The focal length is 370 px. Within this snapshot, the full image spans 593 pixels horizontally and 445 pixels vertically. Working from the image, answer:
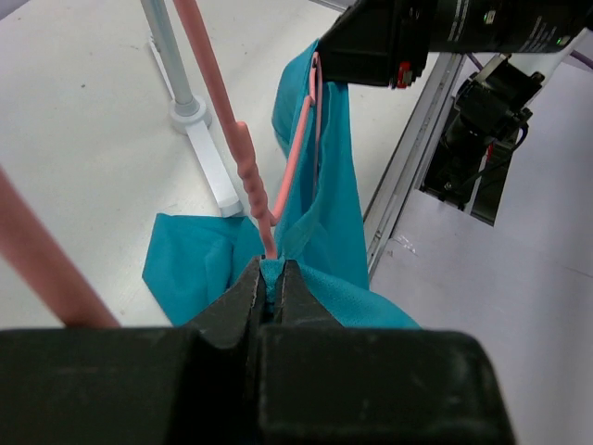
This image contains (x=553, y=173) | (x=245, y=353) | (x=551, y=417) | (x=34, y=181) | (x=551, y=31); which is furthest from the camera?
(x=553, y=173)

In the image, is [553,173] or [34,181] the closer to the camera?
[34,181]

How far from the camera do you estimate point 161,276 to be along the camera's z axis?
17.15 inches

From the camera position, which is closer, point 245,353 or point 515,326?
point 245,353

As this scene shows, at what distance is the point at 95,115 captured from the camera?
0.546 metres

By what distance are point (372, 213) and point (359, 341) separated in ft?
1.591

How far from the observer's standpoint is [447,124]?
1.911 ft

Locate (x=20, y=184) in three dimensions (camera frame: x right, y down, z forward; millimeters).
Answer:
(-364, -57, 488)

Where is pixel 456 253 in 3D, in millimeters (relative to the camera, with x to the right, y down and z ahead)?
(224, 37, 487)

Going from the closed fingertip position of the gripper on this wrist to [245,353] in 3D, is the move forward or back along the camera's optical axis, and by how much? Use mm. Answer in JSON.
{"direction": "back", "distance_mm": 77}

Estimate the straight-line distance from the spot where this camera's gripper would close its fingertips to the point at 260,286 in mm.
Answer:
38

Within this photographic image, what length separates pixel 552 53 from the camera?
0.912 ft

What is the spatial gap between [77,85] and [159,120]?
0.153 m

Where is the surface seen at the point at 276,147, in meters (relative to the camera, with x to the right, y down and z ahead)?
(-0.019, -0.116, 0.542)

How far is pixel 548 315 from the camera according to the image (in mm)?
460

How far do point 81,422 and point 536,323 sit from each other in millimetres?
548

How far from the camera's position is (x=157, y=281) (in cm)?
43.5

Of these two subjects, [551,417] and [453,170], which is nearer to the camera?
[551,417]

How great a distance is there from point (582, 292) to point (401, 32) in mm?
439

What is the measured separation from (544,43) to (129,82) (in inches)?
21.76

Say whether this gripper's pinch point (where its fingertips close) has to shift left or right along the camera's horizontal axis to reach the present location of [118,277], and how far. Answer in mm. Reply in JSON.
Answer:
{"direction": "left", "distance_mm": 204}

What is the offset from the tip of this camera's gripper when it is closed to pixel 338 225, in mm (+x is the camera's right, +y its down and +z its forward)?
(42, -17, 125)

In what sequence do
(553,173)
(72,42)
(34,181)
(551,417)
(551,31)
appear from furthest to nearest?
(72,42) > (553,173) > (34,181) > (551,417) > (551,31)

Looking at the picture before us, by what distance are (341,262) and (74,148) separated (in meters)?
0.447

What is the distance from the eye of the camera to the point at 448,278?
47.0cm

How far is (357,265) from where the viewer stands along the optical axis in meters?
0.280

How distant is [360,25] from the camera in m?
0.270
